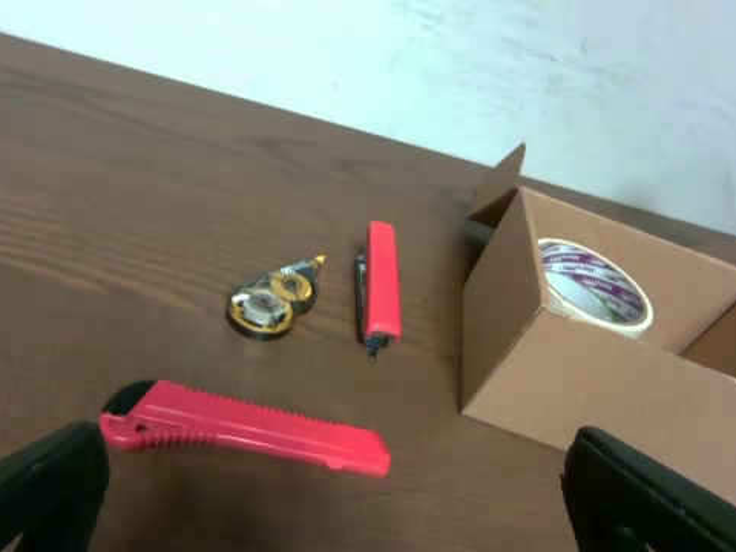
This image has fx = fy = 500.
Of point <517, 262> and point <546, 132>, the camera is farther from point <546, 132>.
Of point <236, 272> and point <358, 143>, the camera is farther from point <358, 143>.
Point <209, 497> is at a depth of 22.9 cm.
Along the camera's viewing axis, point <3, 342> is 25.0 cm out.
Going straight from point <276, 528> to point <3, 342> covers 17.4 cm.
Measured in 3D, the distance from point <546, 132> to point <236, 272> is 44.6 cm.
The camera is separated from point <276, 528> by 22.9 cm.
